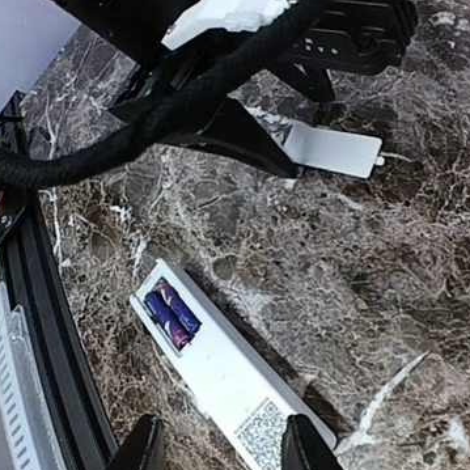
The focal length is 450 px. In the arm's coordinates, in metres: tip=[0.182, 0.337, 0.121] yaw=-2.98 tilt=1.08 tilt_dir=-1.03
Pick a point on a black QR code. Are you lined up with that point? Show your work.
Black QR code: pixel (259, 433)
Going straight down, the gripper lands at: (373, 426)
Gap right in the picture ≈ -0.047 m
Gap up in the picture ≈ 0.000 m
Picture right, in the arm's axes = (cos(yaw), sin(yaw)) = (cos(-2.98), sin(-2.98)) = (-0.987, -0.161)
Picture up, in the arm's axes = (-sin(yaw), cos(yaw)) = (0.161, -0.987)
Move = gap right × picture right + gap up × picture up = -0.047 × (-0.987, -0.161) + 0.000 × (0.161, -0.987) = (0.046, 0.008) m
Target = tip + move = (0.182, 0.337) + (0.046, 0.008) = (0.228, 0.345) m
Distance to move = √(0.046² + 0.008²) = 0.047 m
Lined up (within 0.02 m)? 0.047 ≥ 0.02, so no
